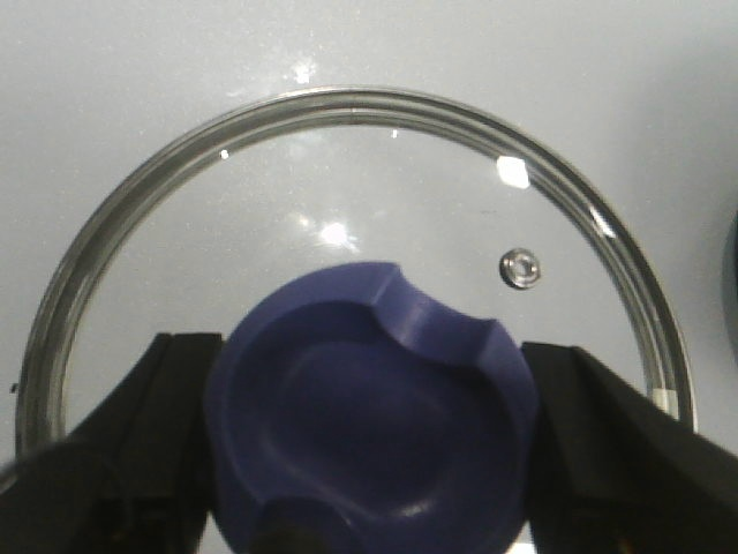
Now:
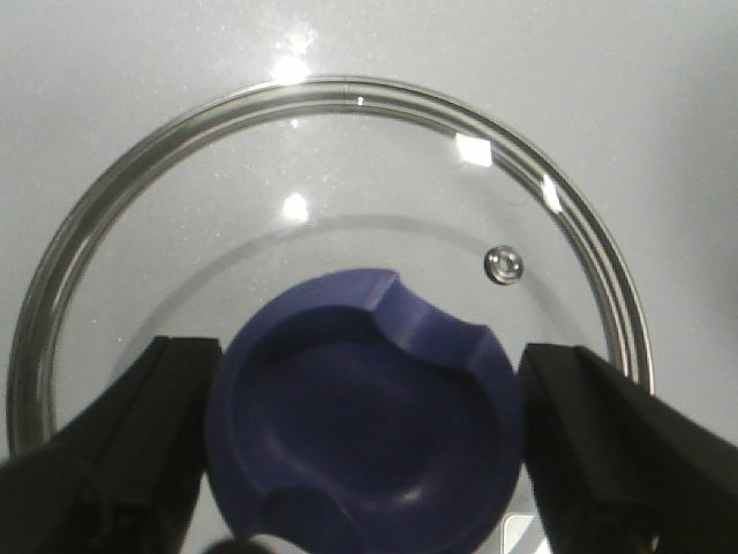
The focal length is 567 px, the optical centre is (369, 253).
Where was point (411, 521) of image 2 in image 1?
moved
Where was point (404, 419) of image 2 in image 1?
moved
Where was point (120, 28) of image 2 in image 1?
[156, 68]
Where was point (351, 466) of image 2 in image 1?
moved
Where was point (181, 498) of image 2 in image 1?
on the gripper
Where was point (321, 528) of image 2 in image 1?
moved
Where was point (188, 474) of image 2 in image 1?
on the gripper
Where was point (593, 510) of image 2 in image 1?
on the gripper
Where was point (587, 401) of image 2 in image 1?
on the gripper
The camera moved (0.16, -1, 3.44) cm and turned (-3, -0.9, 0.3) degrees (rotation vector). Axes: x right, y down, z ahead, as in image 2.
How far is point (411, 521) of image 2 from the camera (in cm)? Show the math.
Same point in image 1: it moved, so can't triangulate
Depth ≈ 8.9 cm
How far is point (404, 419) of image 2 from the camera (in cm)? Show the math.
Same point in image 1: it moved, so can't triangulate
Depth ≈ 9.2 cm
